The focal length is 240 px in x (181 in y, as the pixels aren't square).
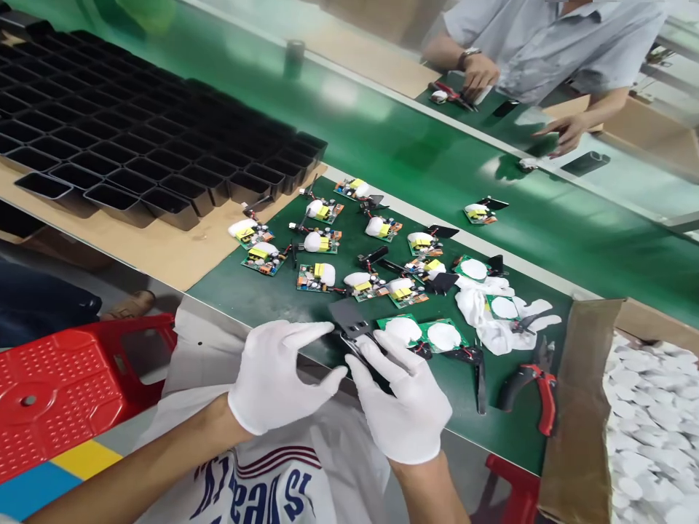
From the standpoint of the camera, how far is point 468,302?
0.41m

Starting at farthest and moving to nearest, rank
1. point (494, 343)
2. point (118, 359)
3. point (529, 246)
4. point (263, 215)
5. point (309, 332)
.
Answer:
point (529, 246)
point (118, 359)
point (494, 343)
point (263, 215)
point (309, 332)

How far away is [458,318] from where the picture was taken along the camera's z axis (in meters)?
0.40

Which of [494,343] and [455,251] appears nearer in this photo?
[494,343]

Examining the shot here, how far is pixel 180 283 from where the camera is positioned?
27.7 centimetres

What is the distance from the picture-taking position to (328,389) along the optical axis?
0.866 feet

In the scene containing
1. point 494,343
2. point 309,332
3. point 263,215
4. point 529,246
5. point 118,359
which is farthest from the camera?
point 529,246

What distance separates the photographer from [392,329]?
1.090 feet

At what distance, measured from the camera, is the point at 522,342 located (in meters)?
0.42

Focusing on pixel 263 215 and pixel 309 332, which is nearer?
pixel 309 332

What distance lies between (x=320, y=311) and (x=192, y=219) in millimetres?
248

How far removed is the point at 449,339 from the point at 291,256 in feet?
0.85

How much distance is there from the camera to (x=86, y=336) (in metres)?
0.43

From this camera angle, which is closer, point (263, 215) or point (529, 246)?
point (263, 215)

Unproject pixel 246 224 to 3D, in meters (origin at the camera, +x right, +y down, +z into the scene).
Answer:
(-0.147, -0.070, 0.322)

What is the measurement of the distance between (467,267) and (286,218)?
31.1cm

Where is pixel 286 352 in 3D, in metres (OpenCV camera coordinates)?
(-0.064, 0.120, 0.238)

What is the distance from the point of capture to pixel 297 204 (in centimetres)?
39.4

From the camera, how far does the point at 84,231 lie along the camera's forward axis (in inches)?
10.39

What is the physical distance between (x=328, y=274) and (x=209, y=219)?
0.20 meters

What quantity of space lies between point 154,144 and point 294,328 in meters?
0.37

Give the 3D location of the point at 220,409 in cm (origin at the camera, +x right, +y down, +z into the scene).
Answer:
(-14.3, 21.8, 25.1)

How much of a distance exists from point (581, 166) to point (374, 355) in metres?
0.90
